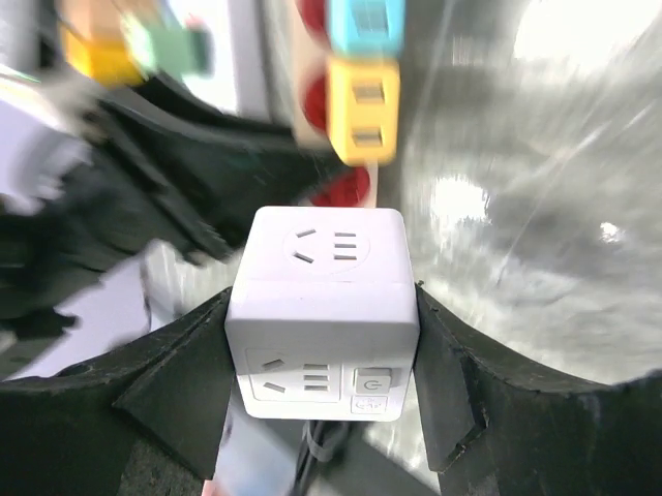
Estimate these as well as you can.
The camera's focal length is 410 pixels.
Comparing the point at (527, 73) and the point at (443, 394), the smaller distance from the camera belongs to the point at (443, 394).
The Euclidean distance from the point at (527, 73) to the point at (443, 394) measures 135 mm.
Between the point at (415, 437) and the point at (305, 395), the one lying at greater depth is the point at (415, 437).
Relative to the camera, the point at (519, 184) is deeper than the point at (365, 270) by 47 mm.
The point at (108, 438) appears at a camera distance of 65 mm.
